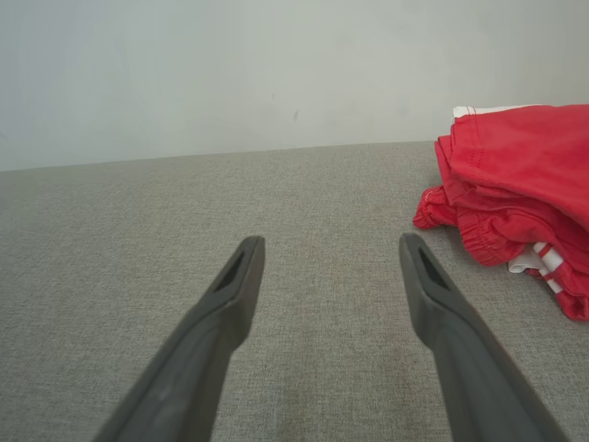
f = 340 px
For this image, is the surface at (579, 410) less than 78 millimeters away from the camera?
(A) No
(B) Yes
A

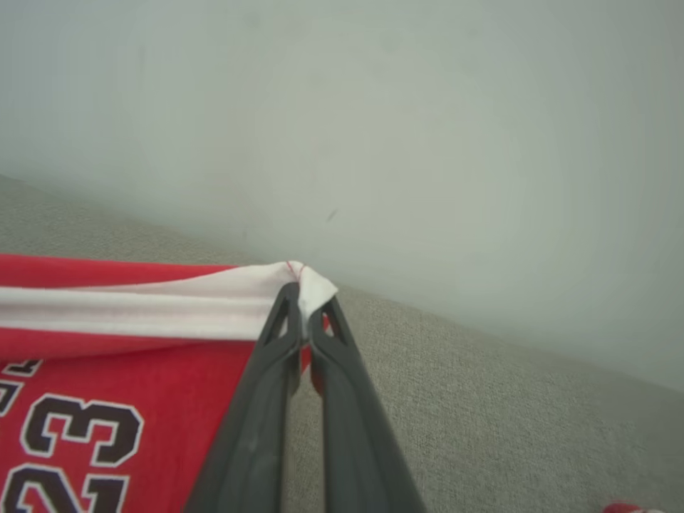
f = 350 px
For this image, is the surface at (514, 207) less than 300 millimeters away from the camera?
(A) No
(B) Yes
A

